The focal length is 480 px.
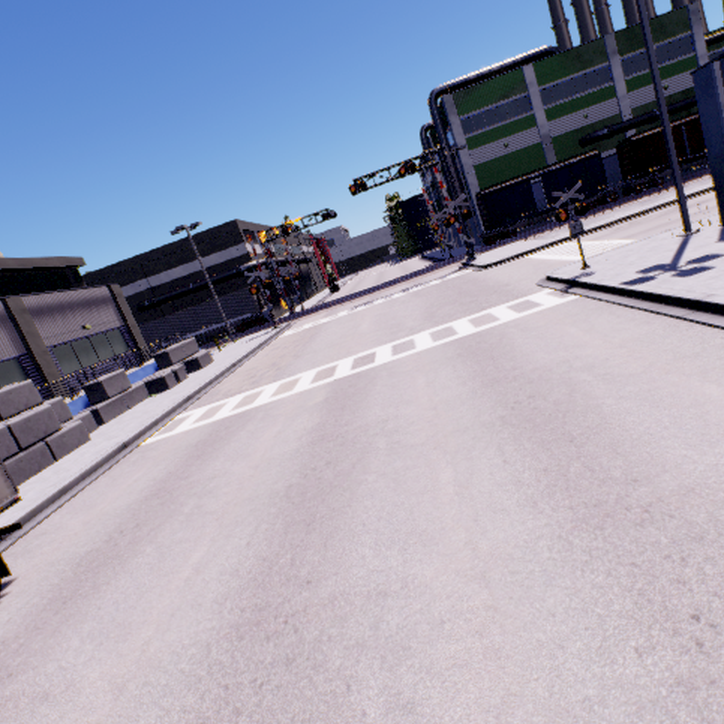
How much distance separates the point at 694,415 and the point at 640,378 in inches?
63.5

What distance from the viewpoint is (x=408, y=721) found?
346cm

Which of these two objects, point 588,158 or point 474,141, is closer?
point 588,158

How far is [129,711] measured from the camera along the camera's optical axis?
4642 mm

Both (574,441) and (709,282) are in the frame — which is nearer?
(574,441)

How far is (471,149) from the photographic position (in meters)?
46.5

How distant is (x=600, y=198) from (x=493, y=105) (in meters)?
13.8

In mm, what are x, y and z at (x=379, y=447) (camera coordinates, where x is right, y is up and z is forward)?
(347, -1500, 8476)

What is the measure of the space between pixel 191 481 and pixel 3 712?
17.2 ft

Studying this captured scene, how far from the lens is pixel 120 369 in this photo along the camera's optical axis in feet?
77.9

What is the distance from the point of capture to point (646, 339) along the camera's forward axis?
874 centimetres

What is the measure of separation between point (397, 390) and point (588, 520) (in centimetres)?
693

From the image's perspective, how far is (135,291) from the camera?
5184 cm

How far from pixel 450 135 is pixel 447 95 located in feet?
14.7

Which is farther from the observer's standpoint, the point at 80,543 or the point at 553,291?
the point at 553,291

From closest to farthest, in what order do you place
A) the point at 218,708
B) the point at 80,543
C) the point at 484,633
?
1. the point at 484,633
2. the point at 218,708
3. the point at 80,543

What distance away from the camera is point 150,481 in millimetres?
11537

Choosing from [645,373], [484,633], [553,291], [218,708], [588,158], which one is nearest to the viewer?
[484,633]

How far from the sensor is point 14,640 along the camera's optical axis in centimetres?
673

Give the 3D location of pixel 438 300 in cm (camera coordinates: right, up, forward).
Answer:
(395, 313, 2403)

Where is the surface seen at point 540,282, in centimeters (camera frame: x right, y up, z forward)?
(701, 311, 1824)

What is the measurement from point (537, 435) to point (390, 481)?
2235 millimetres

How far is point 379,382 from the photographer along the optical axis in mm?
12676
